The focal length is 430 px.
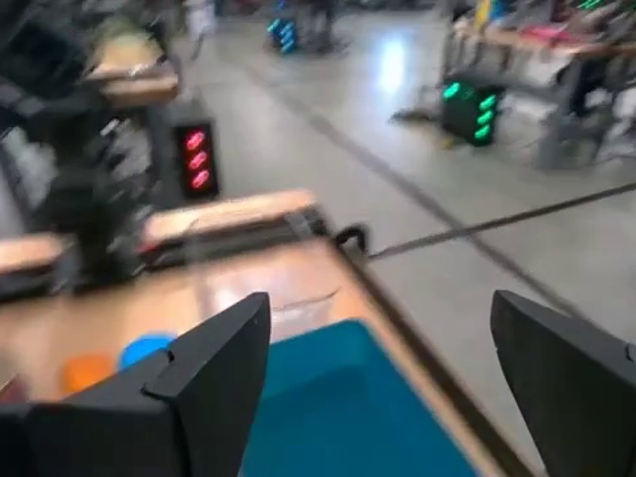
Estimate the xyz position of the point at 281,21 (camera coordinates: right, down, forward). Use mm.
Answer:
(-516, -3122, 6194)

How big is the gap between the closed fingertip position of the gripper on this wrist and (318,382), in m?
0.438

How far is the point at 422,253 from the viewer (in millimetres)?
2208

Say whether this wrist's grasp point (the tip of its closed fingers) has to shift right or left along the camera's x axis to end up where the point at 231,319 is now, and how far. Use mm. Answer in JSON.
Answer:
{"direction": "left", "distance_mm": 35}

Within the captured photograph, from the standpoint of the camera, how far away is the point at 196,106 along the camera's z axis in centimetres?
263.4

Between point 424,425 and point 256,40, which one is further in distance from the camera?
point 256,40

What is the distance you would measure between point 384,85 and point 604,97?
2.479m

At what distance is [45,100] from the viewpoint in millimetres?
441

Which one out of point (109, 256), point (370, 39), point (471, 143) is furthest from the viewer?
point (370, 39)

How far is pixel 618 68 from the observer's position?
2943 millimetres

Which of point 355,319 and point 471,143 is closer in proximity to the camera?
point 355,319

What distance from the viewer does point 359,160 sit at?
324.8 centimetres

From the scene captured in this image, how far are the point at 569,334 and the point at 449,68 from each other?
13.948ft

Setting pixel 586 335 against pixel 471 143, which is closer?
pixel 586 335

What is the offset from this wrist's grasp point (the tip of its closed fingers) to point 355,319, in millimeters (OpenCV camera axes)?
(29, 80, 407)

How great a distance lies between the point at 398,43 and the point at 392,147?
3.383 meters

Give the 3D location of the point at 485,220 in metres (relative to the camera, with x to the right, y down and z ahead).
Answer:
(0.996, -0.107, 2.491)

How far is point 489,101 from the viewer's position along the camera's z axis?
3328 millimetres

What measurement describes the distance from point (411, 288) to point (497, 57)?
2672mm

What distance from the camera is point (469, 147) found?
11.390 feet

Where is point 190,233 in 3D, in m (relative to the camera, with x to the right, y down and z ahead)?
(-0.224, -0.008, 0.773)

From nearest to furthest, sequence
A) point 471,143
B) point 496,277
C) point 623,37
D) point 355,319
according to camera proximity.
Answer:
point 355,319
point 496,277
point 623,37
point 471,143

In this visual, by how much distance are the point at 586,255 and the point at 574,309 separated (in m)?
0.491

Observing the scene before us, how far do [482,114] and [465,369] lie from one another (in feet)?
8.036

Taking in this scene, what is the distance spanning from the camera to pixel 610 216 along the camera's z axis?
8.273 ft

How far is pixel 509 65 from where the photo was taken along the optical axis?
11.367 feet

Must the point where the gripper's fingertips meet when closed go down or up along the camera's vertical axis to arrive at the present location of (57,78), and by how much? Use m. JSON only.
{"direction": "up", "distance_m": 0.182}
